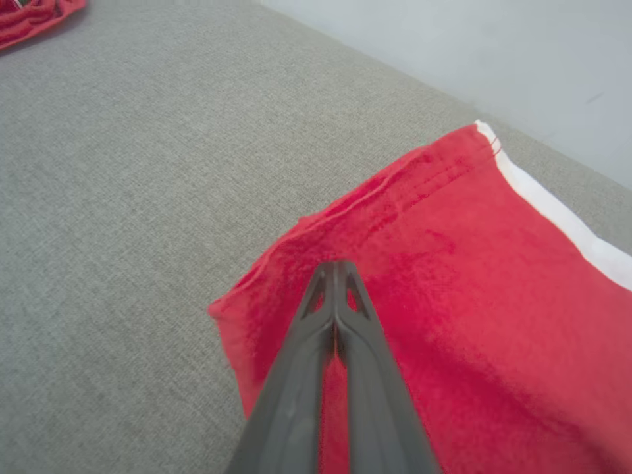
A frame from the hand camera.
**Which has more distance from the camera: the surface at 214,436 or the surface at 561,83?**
the surface at 561,83

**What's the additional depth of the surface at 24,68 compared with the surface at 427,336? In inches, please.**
about 5 in

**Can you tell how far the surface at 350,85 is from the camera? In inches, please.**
about 10 in

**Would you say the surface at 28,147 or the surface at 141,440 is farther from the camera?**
the surface at 28,147

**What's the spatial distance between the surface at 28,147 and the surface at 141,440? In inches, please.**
about 8 in

